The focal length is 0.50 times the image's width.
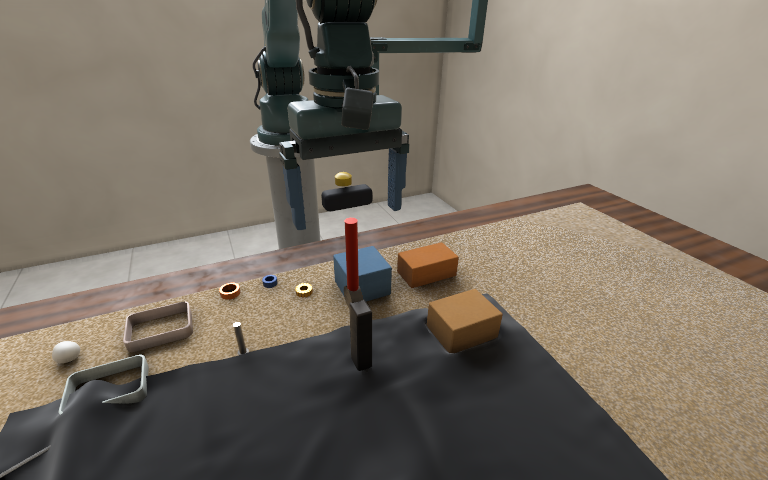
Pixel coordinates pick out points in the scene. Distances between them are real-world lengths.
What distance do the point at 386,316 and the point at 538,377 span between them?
0.804 feet

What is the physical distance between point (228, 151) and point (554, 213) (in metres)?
1.812

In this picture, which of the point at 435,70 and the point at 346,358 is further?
the point at 435,70

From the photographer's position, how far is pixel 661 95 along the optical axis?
137.7 cm

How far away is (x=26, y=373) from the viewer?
543 mm

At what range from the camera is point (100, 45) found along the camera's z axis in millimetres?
1748

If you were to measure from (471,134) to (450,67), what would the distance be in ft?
1.462

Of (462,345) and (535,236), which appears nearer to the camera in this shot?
(462,345)

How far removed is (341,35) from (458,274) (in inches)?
20.13

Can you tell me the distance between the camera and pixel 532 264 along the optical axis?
2.611ft

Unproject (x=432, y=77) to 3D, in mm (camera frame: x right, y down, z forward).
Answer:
(309, -1034, 2507)

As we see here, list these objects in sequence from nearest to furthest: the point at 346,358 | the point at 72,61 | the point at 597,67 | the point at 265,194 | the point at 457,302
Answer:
the point at 346,358 → the point at 457,302 → the point at 597,67 → the point at 72,61 → the point at 265,194

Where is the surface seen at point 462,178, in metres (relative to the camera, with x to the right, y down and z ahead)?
(0.508, -0.398, 2.551)

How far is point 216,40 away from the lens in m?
1.923

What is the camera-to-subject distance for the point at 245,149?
2.223 m

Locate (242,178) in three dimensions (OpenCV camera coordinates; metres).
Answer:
(-0.824, -0.358, 2.293)

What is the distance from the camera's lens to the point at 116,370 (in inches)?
21.47

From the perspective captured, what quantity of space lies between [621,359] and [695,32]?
4.080 feet

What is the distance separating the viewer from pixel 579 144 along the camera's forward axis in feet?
5.624

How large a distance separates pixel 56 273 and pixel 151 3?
1394mm

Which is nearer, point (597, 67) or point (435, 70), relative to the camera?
point (597, 67)

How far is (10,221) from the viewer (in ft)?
6.270

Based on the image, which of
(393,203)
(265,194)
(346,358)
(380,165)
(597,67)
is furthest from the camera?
(380,165)
